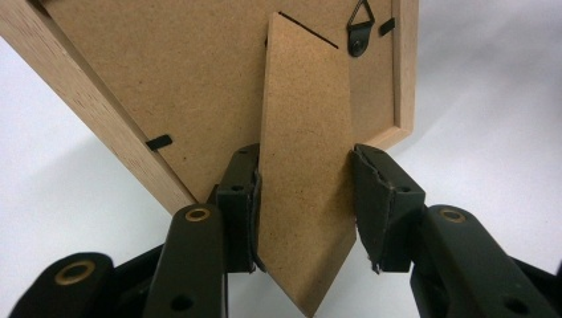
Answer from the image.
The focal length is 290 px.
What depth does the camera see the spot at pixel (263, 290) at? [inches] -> 5.4 inches
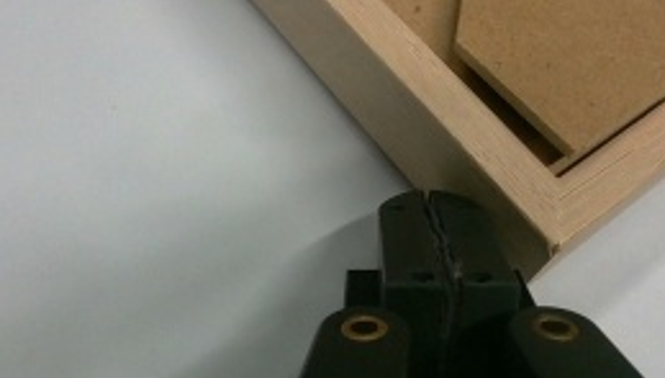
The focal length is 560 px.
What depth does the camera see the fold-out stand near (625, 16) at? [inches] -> 3.9 inches
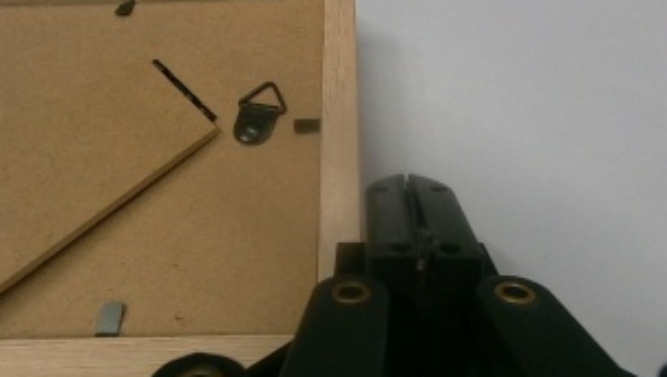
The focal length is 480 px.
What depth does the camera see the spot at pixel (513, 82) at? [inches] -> 6.3 inches
